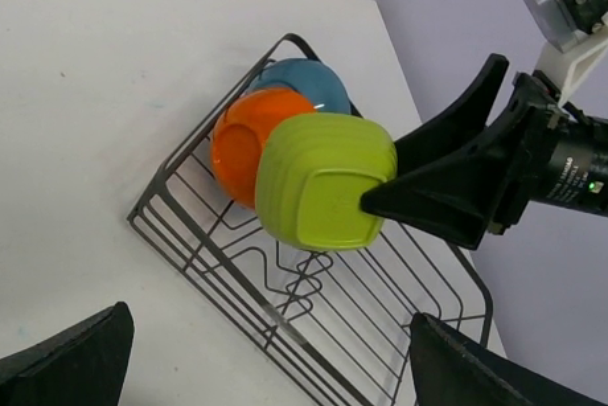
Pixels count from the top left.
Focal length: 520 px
What's the grasp width for the lime green bowl at (323, 160)?
1. 15.2 cm
2. 3.6 cm
3. 7.4 cm
Answer: 3
What's the range from the camera to the rack?
1. 166.4 cm
2. 59.0 cm
3. 117.8 cm
4. 83.4 cm
Answer: 2
Which is closer to the camera if you compare the plain blue bowl at (311, 78) and the lime green bowl at (323, 160)?
1. the lime green bowl
2. the plain blue bowl
Answer: 1
